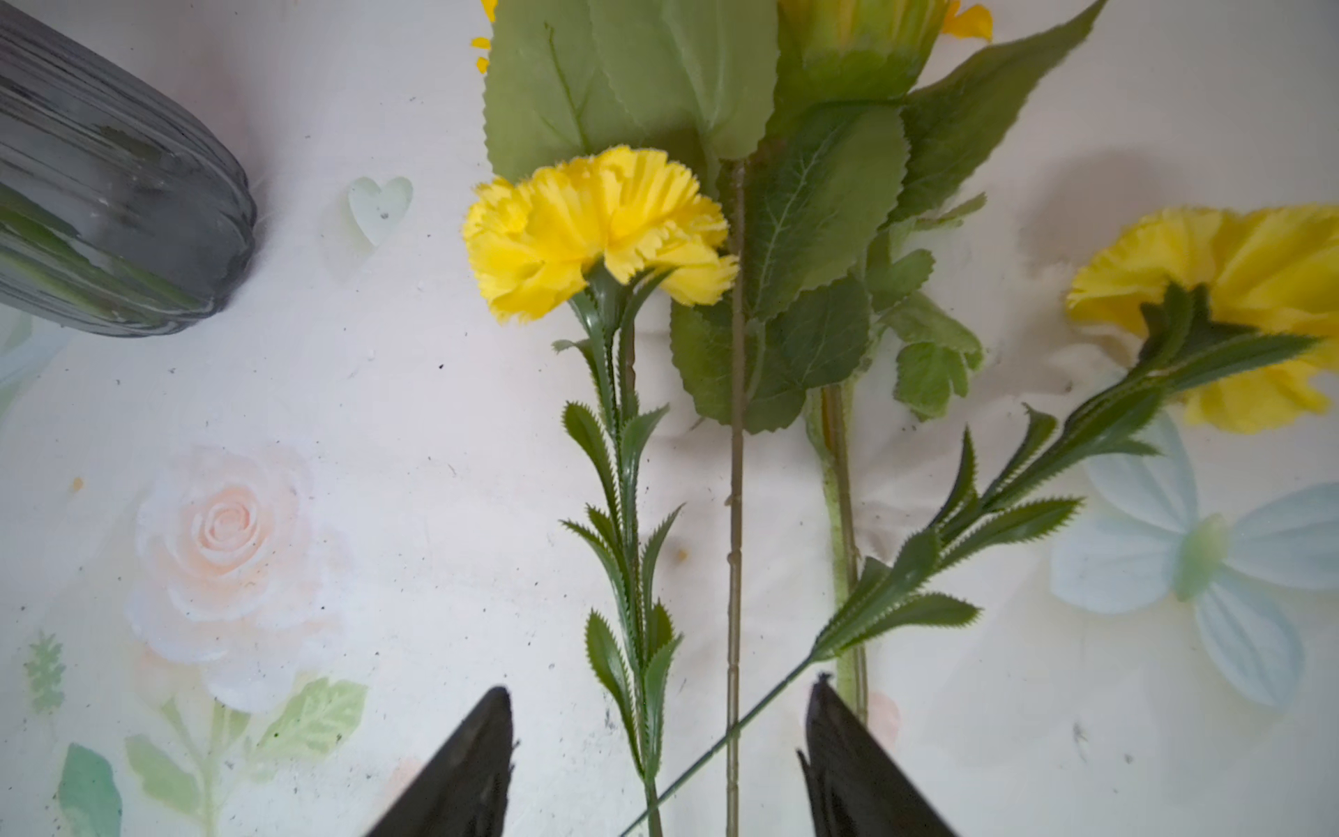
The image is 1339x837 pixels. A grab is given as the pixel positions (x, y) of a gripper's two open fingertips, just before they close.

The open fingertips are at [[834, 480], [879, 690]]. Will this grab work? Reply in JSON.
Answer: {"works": true}

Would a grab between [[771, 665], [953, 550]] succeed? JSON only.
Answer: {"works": false, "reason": "blocked"}

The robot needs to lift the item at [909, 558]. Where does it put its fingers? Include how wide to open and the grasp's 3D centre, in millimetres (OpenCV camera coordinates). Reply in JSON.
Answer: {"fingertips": [[854, 513], [912, 647]], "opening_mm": 47, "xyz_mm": [81, 48, 169]}

